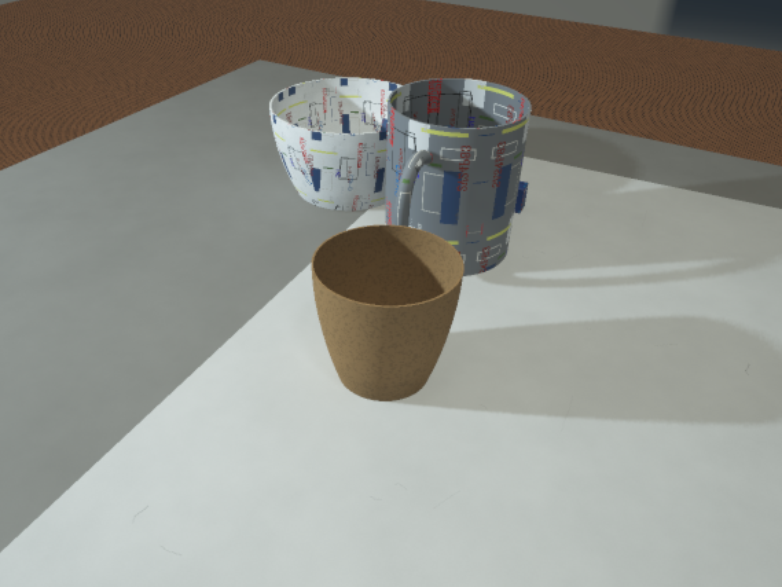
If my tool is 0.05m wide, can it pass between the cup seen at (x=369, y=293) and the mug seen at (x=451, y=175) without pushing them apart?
no
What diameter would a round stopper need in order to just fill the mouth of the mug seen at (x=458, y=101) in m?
0.10m
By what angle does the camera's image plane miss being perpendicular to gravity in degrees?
55 deg
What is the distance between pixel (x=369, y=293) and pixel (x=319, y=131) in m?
0.27m
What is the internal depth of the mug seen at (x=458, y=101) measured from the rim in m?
0.11m
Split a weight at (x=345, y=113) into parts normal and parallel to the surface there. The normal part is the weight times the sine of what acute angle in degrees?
12 deg
